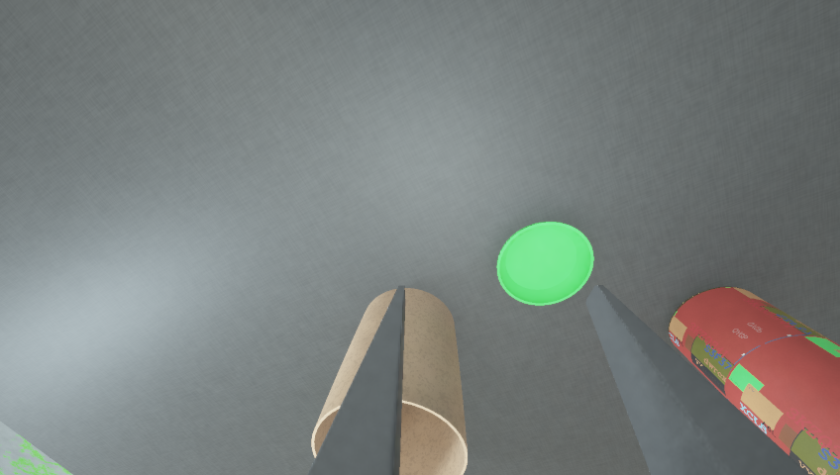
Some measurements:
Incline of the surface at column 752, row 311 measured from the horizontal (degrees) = 90 degrees
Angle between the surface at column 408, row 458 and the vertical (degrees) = 1 degree
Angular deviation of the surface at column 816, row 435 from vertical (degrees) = 0 degrees
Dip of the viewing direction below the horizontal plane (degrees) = 67 degrees
